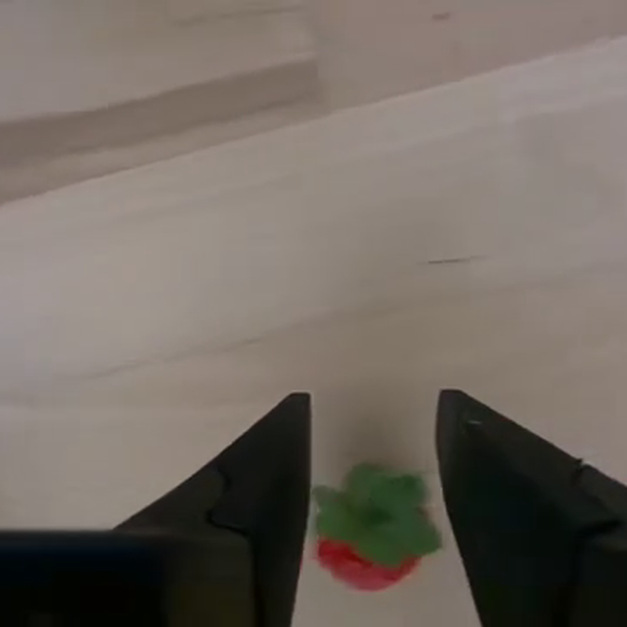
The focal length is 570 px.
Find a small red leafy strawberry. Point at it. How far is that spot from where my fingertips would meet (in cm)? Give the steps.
Where the fingertips would meet: pixel (360, 418), depth ≈ 11.0 cm
Small red leafy strawberry: pixel (378, 533), depth ≈ 12.2 cm
Ahead = object depth − fingertip depth = 12.2 − 11.0 = 1.2 cm
Right of the fingertips ≈ 0.5 cm
Down from the fingertips ≈ 2.7 cm
Distance = √(ahead² + right² + down²) = √(1.2² + 0.5² + 2.7²) = 3.0 cm
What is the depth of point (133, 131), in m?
0.131
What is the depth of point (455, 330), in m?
0.128
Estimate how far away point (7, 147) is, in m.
0.135
